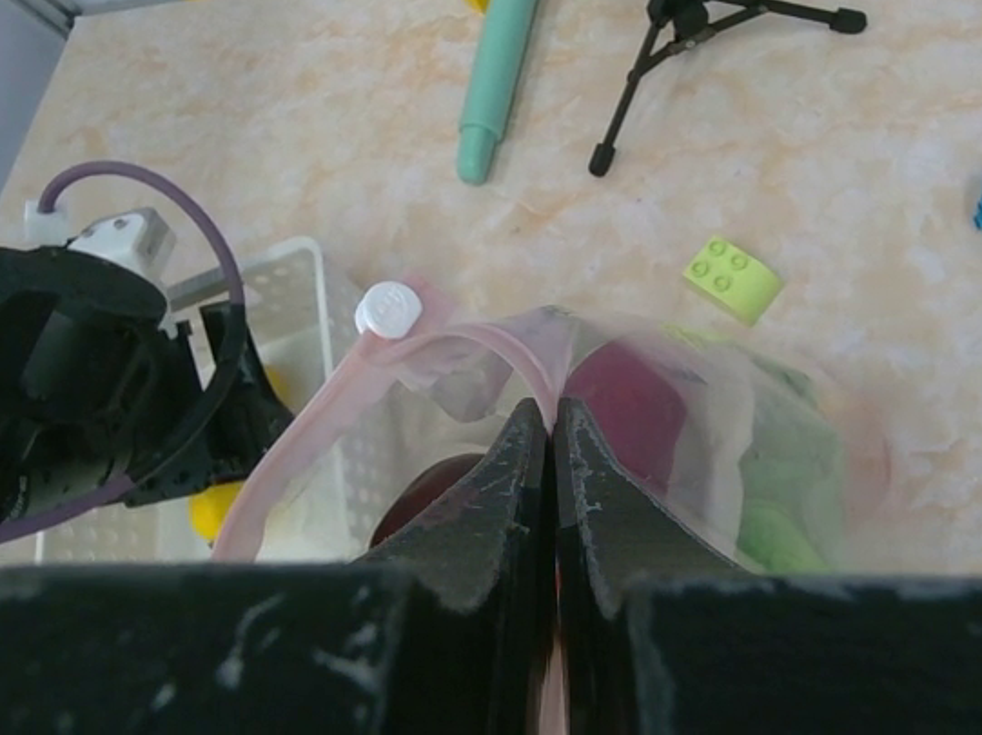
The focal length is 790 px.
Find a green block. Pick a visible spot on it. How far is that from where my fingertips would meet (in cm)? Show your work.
Where the fingertips would meet: pixel (553, 413), depth ~ 14.9 cm
Green block: pixel (730, 276), depth ~ 45.6 cm
Ahead = object depth - fingertip depth = 45.6 - 14.9 = 30.7 cm
Right of the fingertips ~ 9.5 cm
Down from the fingertips ~ -3.7 cm
Total distance = sqrt(ahead**2 + right**2 + down**2) = sqrt(30.7**2 + 9.5**2 + (-3.7)**2) = 32.3 cm
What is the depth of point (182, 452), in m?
0.413
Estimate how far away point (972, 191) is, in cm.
44.9
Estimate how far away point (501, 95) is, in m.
0.558
